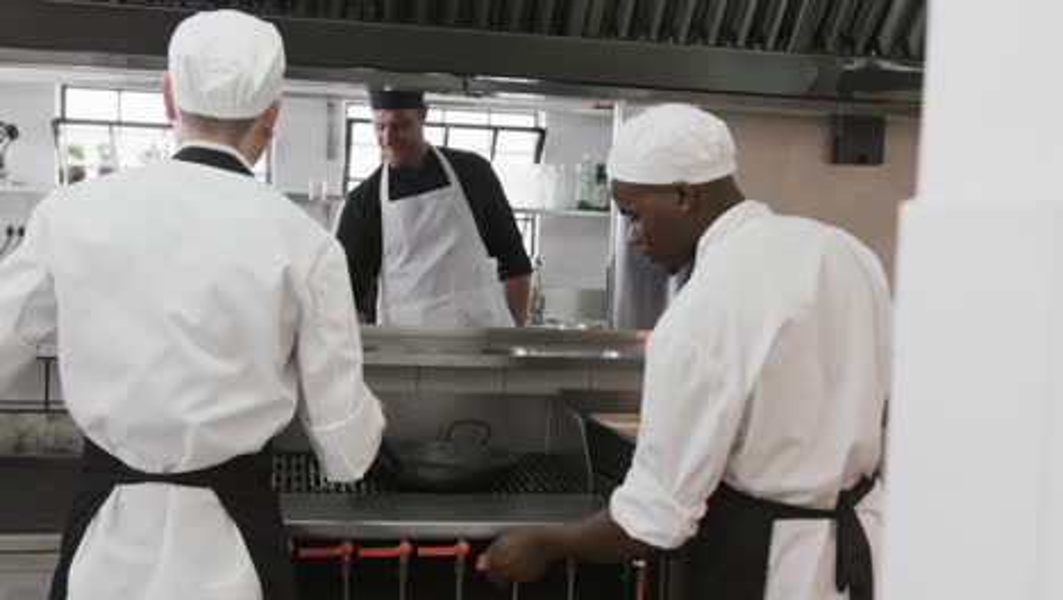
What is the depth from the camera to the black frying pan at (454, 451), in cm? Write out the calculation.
Edge pixels: (374, 464), (518, 457)
Actual size across the line of sight ~ 30.5 cm
Apparent size = sqrt((518 - 374)**2 + (464 - 457)**2) = 144 px
Focal length ~ 1100 px
Distance = focal length * actual size / apparent size = 1100 * 30.5 / 144 = 233.0 cm
